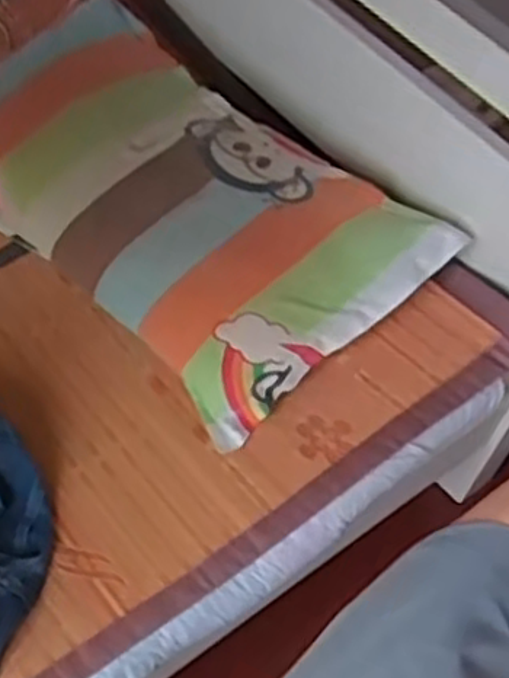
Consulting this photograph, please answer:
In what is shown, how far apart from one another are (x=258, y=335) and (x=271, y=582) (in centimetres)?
30.2

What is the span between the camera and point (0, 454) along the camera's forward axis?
1.04 m

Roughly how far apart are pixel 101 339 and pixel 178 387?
0.453 ft

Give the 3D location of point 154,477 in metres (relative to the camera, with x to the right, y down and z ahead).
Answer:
(-0.125, 0.175, 1.109)

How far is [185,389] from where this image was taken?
1173 mm

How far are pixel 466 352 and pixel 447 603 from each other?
2.744 feet

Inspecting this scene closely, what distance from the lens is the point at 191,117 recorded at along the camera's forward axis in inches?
50.43

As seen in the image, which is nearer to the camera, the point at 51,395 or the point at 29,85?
the point at 51,395

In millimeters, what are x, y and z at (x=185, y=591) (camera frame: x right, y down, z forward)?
(-78, 290, 993)

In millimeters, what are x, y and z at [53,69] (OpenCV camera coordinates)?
(-284, -367, 1321)

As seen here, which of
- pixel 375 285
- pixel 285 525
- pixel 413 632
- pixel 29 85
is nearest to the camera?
pixel 413 632

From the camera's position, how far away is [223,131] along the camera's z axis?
126.8cm

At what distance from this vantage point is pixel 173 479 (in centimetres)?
110.7

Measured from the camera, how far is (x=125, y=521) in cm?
106.9

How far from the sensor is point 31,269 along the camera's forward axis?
127.4cm

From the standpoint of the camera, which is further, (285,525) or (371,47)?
(371,47)

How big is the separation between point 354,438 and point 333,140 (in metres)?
0.46

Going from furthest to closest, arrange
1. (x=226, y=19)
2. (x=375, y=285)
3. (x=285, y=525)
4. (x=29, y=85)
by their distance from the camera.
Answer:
1. (x=226, y=19)
2. (x=29, y=85)
3. (x=375, y=285)
4. (x=285, y=525)

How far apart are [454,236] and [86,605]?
64.5 cm

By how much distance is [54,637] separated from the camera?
0.96 m

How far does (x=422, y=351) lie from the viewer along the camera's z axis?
1183 mm

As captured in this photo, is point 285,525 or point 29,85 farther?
point 29,85

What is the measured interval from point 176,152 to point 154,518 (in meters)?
0.48
